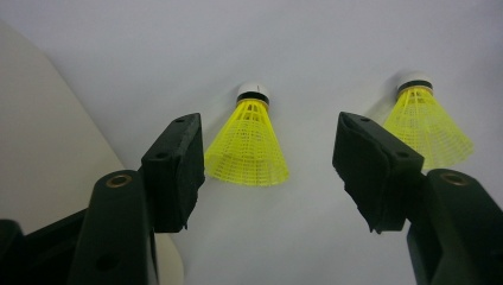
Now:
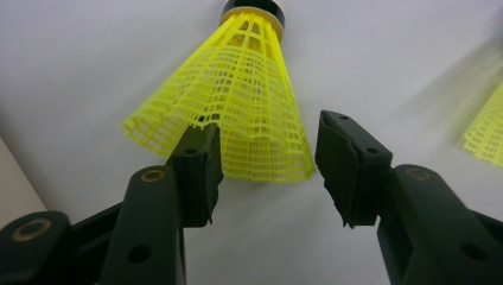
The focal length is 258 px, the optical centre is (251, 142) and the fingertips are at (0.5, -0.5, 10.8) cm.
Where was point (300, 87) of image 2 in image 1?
[280, 134]
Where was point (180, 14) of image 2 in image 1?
[212, 98]
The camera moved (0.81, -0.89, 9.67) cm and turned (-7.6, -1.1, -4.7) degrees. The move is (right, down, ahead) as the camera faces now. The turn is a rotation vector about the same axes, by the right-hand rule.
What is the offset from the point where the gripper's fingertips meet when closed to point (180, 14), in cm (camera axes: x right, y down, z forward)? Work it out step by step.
In image 1: (212, 98)
Lens distortion: small
Corrected for the turn = (212, 98) rotated by (7.6, 1.1, 4.7) degrees = (221, 59)
Disparity in y = 59 - 14 = 45 px
Pixels from centre = 59 - 142 = -83 px
Depth = (focal length × move down - pixels from centre × move ahead) / disparity = (258 × (-0.89) - (-83) × 9.67) / 45 = (-229.62 - (-802.61)) / 45 = 572.99 / 45 = 12.7 cm
Right of the camera = (x - centre x) × depth / focal length = (180 - 251) × 12.7 / 258 = -3.5 cm
Down from the camera = (y - centre y) × depth / focal length = (14 - 142) × 12.7 / 258 = -6.3 cm
From the fingertips = (right, down, depth) - fingertips = (-3.5, -6.3, 12.7) - (0.5, -0.5, 10.8) = (-4.0, -5.8, 1.9) cm
Between the fingers? no
